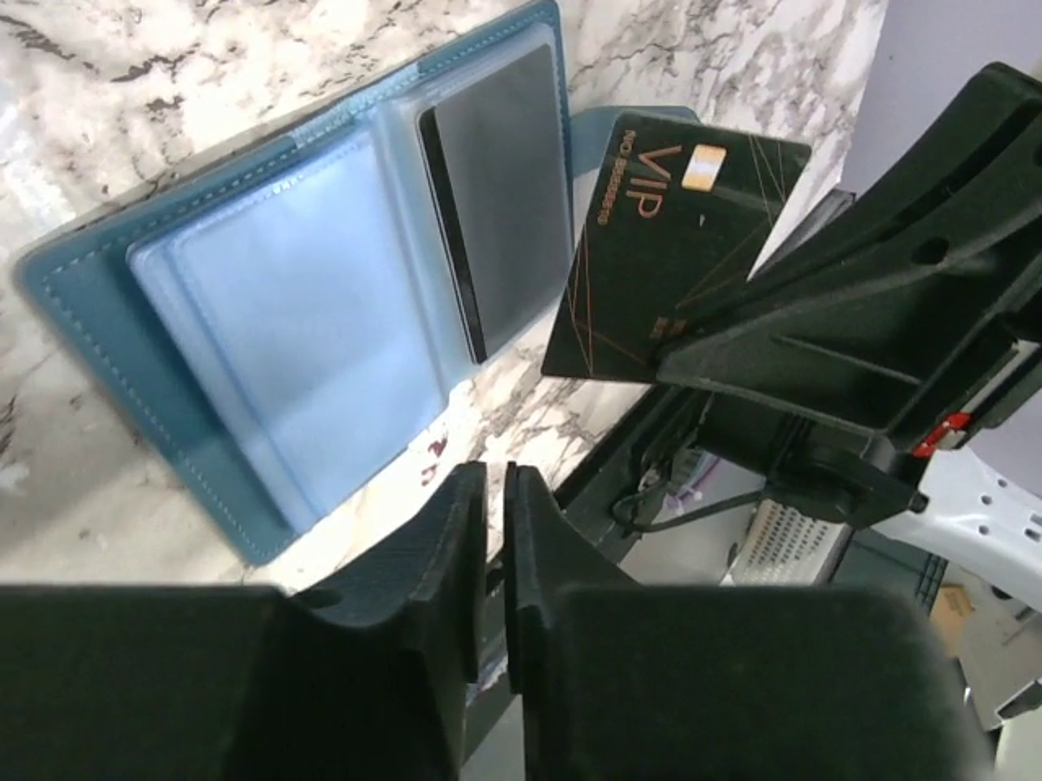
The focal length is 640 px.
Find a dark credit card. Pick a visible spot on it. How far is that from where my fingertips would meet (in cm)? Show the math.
Where the fingertips would meet: at (497, 479), depth ~ 14.9 cm
Dark credit card: at (689, 196), depth ~ 16.8 cm
Forward = object depth - fingertip depth = 16.8 - 14.9 = 1.9 cm
Right of the fingertips ~ 5.0 cm
Down from the fingertips ~ -7.2 cm
Total distance = sqrt(forward**2 + right**2 + down**2) = sqrt(1.9**2 + 5.0**2 + (-7.2)**2) = 9.0 cm
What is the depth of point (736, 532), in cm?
90.0
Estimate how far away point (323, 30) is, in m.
0.138
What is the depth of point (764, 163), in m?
0.164
